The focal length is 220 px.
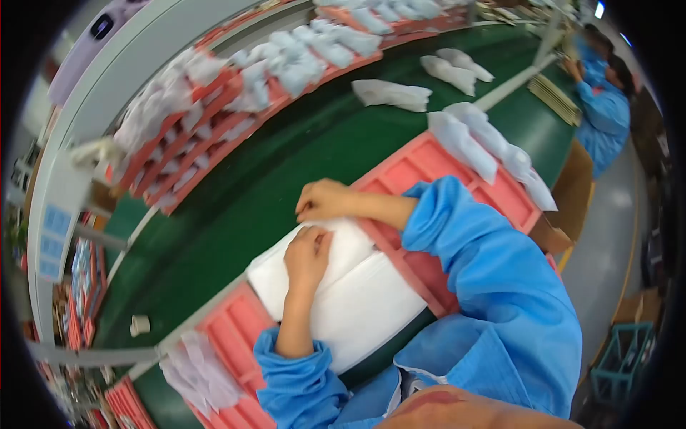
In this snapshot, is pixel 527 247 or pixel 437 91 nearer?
pixel 527 247

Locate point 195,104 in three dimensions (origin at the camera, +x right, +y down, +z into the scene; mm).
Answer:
(-351, -281, 383)

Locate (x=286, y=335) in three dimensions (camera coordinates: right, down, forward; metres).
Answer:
(-0.093, 0.190, 0.326)

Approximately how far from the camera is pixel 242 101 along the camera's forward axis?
19.39 inches

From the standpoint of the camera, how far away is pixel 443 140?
41.8 centimetres

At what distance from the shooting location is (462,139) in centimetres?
39.4

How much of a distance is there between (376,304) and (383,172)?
26.4 centimetres

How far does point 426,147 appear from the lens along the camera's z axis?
445 mm

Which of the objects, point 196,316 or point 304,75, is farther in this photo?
point 304,75

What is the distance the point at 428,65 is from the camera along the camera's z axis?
1.748ft

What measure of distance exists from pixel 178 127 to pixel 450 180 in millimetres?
617

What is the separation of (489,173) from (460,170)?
68 mm

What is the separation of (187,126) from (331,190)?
0.415 meters

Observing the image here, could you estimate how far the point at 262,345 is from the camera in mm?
318

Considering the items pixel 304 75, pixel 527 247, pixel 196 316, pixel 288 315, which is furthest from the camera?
pixel 304 75

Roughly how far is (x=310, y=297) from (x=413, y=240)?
19.1cm

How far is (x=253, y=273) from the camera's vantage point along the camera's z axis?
0.409 meters

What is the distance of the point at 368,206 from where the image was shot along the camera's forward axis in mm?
372

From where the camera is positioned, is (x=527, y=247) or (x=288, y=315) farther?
(x=288, y=315)

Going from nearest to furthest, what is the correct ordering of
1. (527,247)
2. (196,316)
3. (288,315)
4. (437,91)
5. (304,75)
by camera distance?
(527,247), (288,315), (196,316), (304,75), (437,91)

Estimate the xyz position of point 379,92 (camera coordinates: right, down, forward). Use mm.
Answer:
(96, -334, 488)

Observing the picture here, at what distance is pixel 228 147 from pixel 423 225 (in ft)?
1.850

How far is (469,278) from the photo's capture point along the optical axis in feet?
0.785
